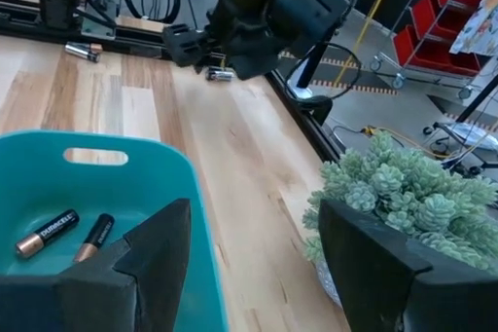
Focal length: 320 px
<question>If only the left half of the picture were kept, would the copper-topped Duracell battery at (55, 228) be cropped out?
A) no
B) yes</question>
<answer>A</answer>
<question>If the camera wanted to lean toward the copper-topped Duracell battery at (55, 228), which way would it lean, left or right?
A) left
B) right</question>
<answer>A</answer>
